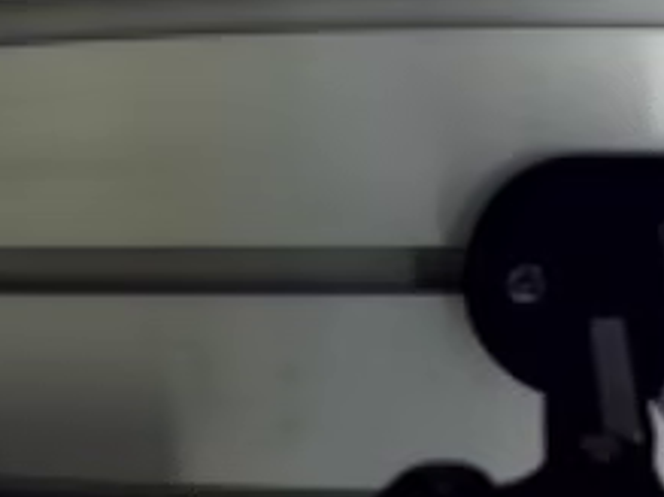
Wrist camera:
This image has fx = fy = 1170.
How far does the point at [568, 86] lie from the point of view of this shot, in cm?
20.8 cm
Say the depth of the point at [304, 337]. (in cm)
22.7 cm
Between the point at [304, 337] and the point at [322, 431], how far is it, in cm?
2.0 cm
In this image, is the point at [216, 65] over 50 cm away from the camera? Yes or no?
no
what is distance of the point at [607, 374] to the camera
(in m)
0.155 m
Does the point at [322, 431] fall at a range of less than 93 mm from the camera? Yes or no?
no
